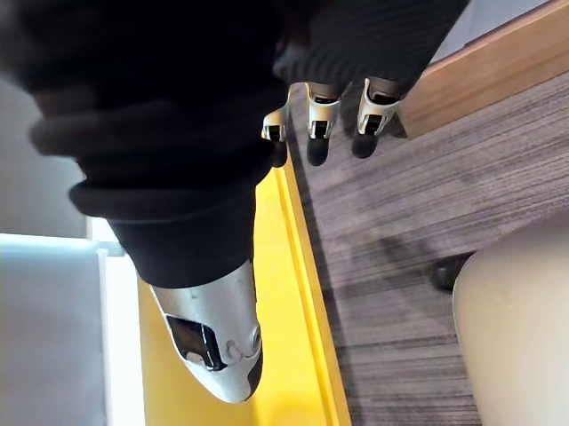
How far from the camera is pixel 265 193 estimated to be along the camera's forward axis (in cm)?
52.3

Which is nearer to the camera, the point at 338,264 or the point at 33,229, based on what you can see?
the point at 338,264

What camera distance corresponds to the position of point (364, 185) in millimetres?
654

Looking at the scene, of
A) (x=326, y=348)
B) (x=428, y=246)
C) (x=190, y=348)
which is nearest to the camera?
(x=190, y=348)

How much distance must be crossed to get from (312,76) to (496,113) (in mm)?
670

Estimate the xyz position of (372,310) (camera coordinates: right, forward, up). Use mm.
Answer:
(206, 597, -194)

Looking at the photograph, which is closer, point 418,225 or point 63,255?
point 418,225

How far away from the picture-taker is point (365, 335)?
594 mm

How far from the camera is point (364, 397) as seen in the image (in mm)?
574

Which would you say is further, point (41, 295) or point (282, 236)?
point (41, 295)

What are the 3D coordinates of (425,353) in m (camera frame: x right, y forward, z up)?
(0.291, 0.537, -0.262)

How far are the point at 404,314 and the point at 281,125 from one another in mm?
552

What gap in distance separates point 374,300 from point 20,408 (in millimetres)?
917

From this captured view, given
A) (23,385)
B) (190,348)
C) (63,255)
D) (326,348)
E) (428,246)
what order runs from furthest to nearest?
(63,255) → (23,385) → (428,246) → (326,348) → (190,348)

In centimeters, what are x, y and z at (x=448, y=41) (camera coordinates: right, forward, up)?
(22.8, 36.2, 24.4)

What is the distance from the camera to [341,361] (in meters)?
0.607

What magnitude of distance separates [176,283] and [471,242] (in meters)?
0.618

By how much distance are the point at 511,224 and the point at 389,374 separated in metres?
0.378

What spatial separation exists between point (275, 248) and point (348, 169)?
1.049 ft

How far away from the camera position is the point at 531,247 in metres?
0.144

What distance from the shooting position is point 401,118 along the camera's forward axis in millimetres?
521

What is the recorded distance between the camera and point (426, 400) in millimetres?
522

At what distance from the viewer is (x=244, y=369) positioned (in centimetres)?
8.5
